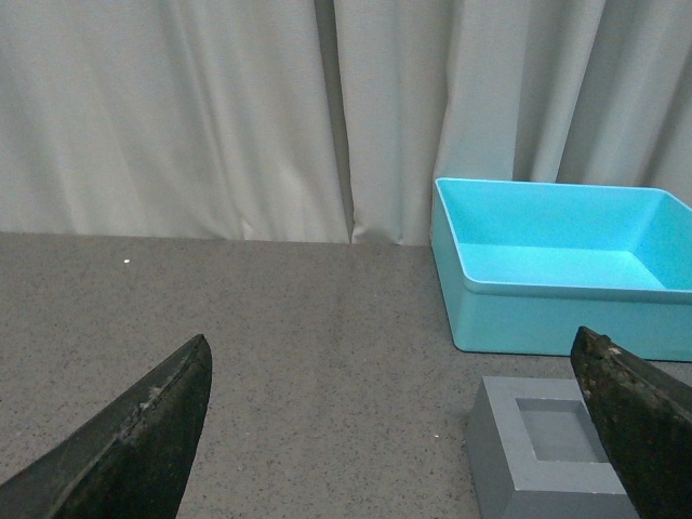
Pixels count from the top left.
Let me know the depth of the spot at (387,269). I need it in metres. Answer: 0.597
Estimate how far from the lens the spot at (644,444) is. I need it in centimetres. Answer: 7.8
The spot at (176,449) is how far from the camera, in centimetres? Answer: 8.1
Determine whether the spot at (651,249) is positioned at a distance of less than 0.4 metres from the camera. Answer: No
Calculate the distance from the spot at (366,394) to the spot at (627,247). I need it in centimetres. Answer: 48.2
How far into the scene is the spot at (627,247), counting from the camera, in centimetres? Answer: 63.8
